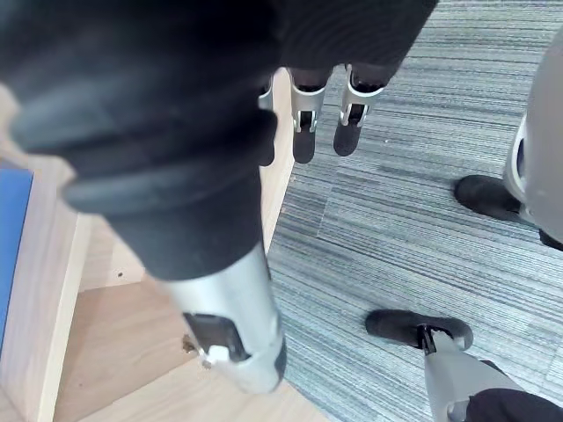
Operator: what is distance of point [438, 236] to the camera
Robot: approx. 0.530 m
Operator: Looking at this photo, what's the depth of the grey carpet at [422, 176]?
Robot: approx. 0.546 m
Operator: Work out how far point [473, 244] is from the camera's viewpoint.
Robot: approx. 0.503 m
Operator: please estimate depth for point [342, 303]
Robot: approx. 0.613 m
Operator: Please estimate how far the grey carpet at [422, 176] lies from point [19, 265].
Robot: approx. 0.700 m
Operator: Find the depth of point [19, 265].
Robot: approx. 0.368 m
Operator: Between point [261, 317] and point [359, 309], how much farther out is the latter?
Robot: approx. 0.531 m
